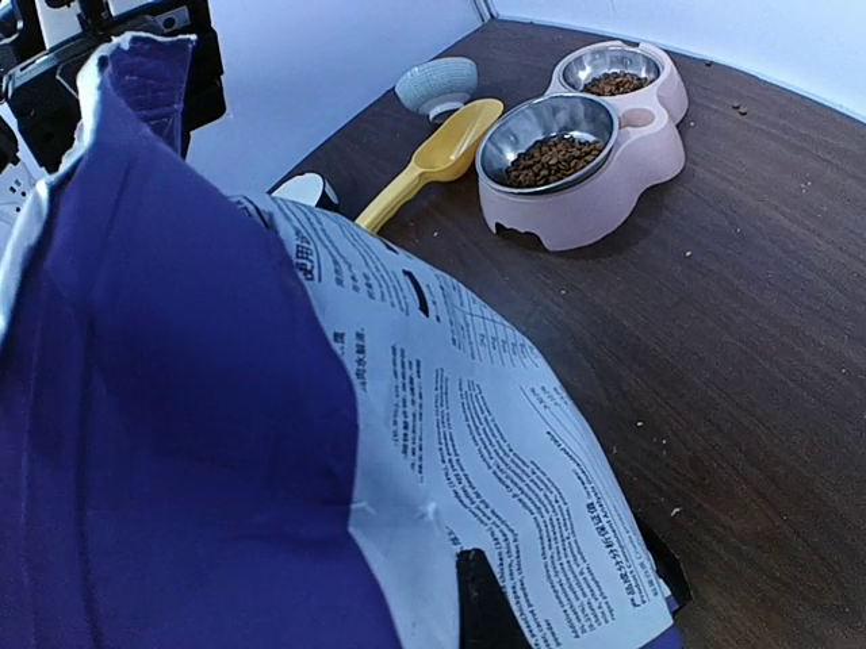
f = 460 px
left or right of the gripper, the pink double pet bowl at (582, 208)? right
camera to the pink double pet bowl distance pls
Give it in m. 0.367 m
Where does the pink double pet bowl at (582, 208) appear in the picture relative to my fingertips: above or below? above
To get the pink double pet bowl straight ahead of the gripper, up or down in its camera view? up
